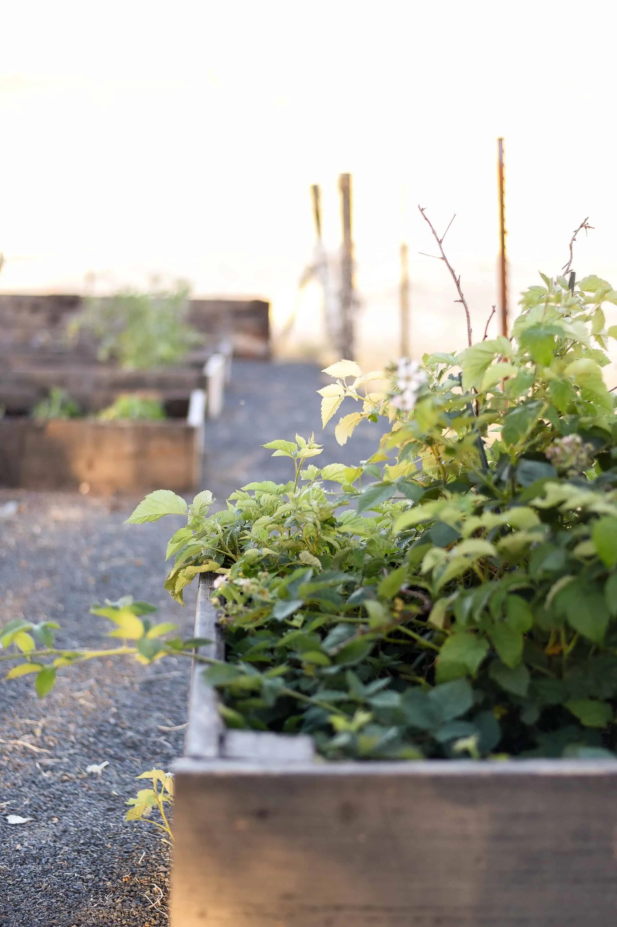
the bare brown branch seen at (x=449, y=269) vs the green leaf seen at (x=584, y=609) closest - the green leaf
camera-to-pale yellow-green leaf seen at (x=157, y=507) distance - 164 cm
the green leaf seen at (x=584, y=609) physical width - 5 cm
